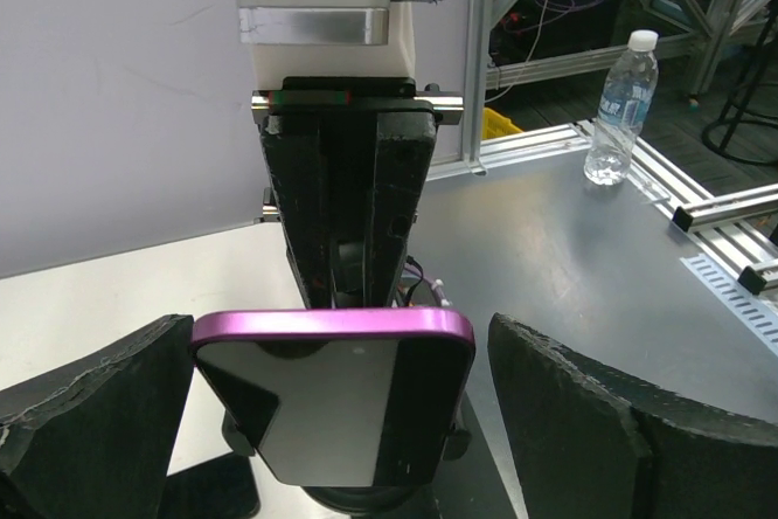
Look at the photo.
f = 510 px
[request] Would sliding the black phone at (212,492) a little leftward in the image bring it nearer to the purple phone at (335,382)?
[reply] no
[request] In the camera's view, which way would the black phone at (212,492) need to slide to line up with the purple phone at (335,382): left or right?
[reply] right
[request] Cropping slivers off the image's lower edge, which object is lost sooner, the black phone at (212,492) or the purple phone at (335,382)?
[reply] the black phone
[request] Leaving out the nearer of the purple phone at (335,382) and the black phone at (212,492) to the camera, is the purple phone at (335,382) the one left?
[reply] no
